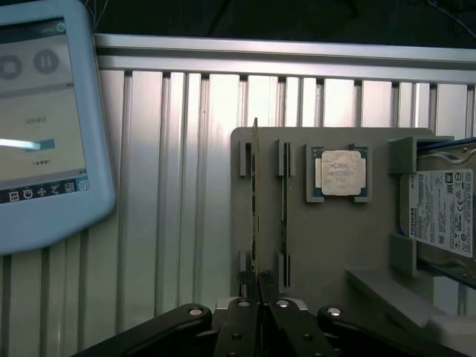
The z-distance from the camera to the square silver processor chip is 0.282 m.
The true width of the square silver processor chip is 0.049 m.
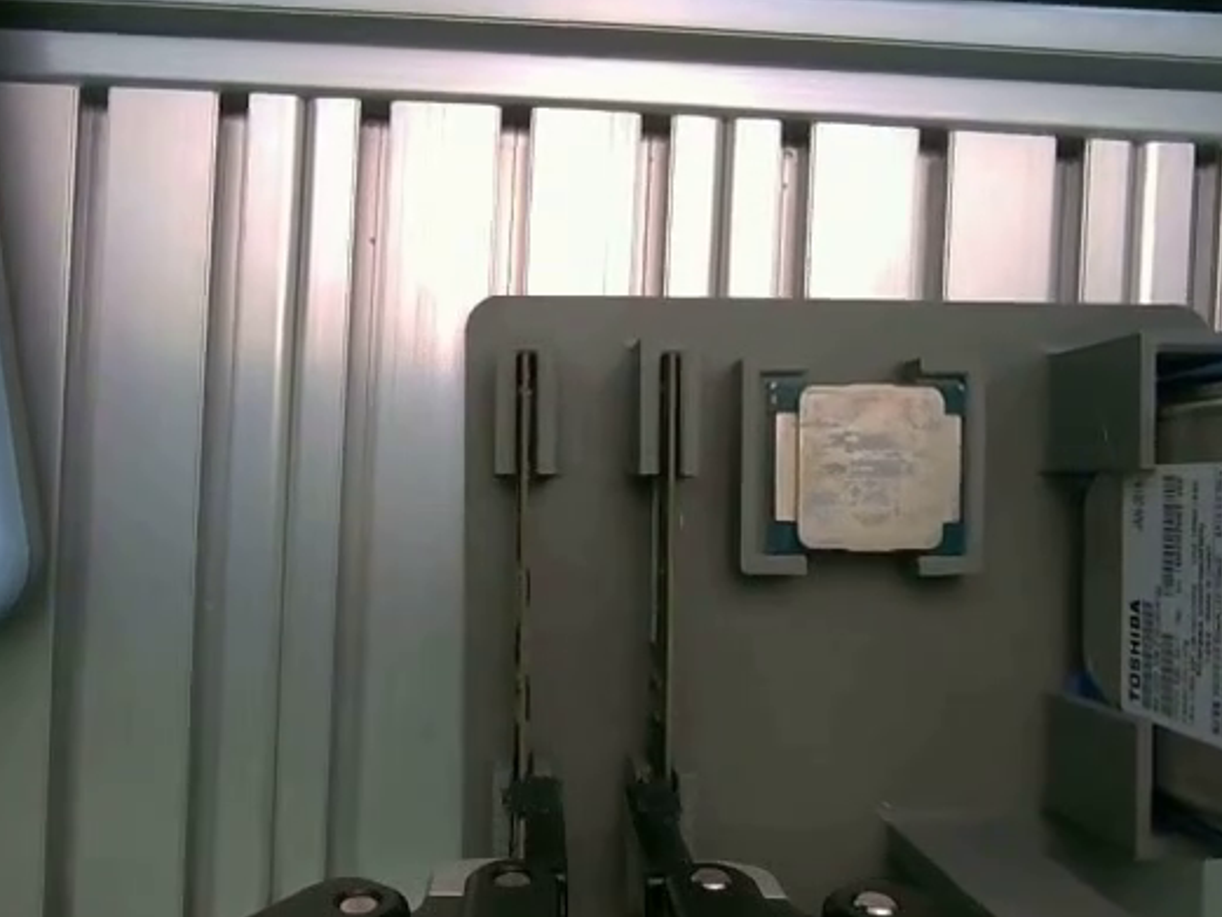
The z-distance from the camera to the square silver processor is 0.240 m.
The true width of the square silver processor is 0.043 m.
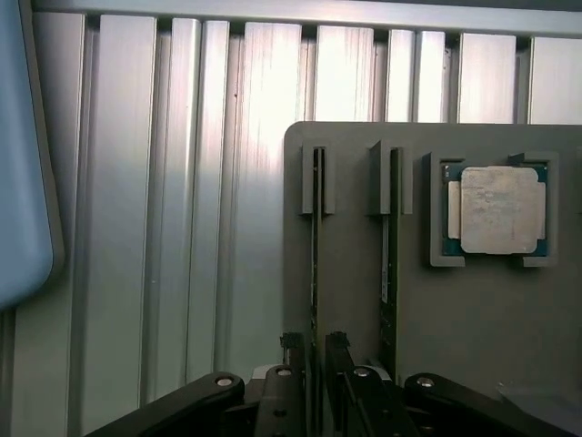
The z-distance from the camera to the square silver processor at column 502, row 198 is 0.176 m.
